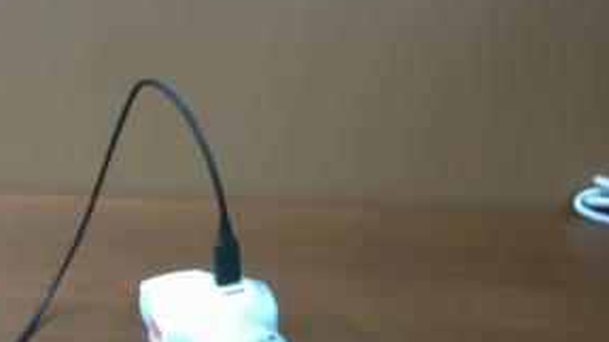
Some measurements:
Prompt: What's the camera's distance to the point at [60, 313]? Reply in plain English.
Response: The depth is 44.1 cm.

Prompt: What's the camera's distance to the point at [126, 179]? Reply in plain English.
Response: The depth is 62.7 cm.

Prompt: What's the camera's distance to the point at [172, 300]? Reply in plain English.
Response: The depth is 37.1 cm.

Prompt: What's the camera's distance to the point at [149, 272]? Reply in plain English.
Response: The depth is 50.4 cm.

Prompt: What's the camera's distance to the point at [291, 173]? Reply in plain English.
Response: The depth is 64.0 cm.

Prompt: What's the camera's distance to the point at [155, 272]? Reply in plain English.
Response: The depth is 50.5 cm.

